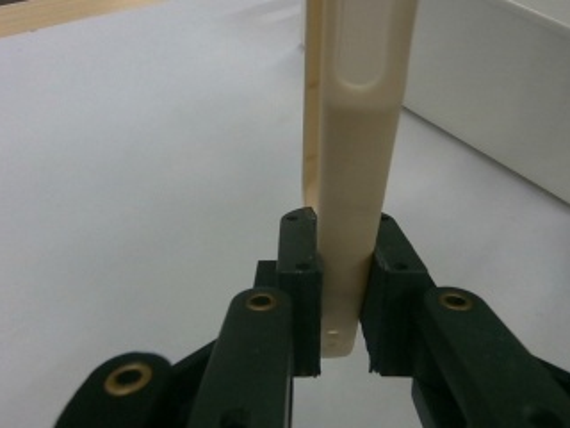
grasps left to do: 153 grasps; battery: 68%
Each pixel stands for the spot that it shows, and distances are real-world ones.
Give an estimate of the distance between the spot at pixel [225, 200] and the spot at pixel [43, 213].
9.3 centimetres
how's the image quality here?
it's a bit soft and grainy, but the main things are easy to make out.
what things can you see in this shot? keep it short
gripper jaws, a long plastic-looking object, a flat surface
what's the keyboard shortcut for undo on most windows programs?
ctrl + z
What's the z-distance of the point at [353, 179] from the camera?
6.9 centimetres
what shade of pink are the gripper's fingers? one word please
black
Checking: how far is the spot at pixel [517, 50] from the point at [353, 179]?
21.0 centimetres
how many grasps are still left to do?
153 grasps
